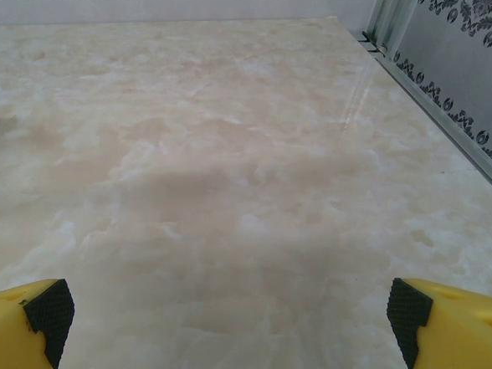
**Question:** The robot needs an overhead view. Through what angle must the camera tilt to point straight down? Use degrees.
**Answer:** 42

